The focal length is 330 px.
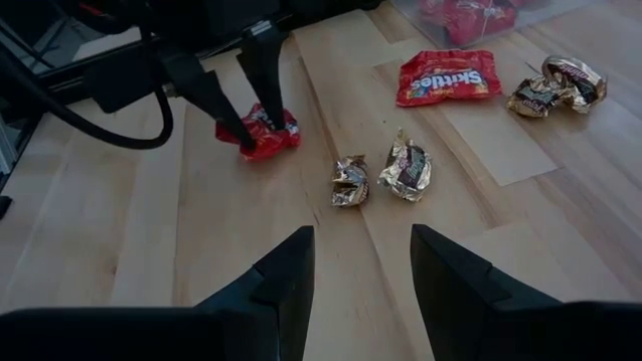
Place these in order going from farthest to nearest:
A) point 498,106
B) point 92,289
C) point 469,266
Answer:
point 498,106 > point 92,289 > point 469,266

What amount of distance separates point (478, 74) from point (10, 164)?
0.48m

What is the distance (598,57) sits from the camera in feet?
0.89

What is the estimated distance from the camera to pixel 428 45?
333 mm

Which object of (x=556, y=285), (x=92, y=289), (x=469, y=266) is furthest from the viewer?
(x=92, y=289)

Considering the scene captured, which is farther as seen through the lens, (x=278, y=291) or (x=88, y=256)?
(x=88, y=256)

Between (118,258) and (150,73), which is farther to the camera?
(118,258)

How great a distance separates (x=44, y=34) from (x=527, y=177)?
3.83m

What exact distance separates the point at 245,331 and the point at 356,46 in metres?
0.36

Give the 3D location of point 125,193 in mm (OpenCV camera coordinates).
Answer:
(-174, 12, 290)

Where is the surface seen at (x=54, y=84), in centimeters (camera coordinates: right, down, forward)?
(-34.1, -12.2, 41.6)

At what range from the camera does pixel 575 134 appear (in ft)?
0.75

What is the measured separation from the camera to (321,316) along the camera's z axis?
7.43 inches

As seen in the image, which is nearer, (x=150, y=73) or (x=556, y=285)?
(x=556, y=285)

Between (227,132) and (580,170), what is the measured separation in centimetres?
24.9

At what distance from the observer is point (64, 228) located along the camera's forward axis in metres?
0.28

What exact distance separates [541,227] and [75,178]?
0.39m

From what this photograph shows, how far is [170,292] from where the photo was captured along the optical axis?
22.0 centimetres

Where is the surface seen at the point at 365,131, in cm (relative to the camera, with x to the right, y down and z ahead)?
(3.8, -4.1, 27.5)

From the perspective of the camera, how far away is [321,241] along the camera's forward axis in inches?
8.63

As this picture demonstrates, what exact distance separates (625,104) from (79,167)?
1.570 feet

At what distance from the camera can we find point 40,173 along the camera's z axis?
336mm

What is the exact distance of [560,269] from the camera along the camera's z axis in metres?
0.18
